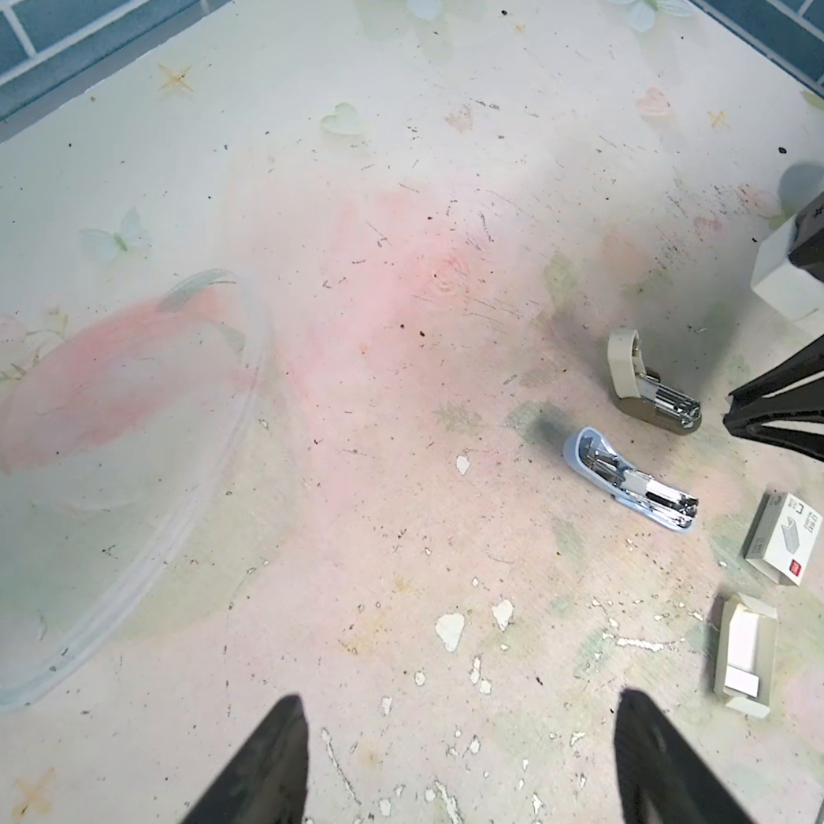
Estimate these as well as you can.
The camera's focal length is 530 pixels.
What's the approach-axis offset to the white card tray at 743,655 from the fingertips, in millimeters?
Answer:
183 mm
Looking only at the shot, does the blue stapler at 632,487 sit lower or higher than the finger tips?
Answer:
higher
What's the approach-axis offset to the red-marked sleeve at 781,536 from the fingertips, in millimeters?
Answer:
230 mm
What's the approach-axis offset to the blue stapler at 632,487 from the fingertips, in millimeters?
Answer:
241 mm
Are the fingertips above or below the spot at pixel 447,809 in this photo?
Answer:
above
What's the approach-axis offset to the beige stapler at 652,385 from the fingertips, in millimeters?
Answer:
286 mm
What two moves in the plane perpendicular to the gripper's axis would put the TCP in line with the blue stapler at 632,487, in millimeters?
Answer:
123 mm right; 121 mm down
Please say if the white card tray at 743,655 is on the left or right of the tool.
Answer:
right
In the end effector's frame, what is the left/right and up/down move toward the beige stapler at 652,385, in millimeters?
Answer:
144 mm right; 70 mm down
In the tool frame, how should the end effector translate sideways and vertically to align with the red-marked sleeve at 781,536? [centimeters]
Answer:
23.0 cm right; 15.4 cm down
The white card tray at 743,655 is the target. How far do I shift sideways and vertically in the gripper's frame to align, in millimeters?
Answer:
192 mm right; 207 mm down
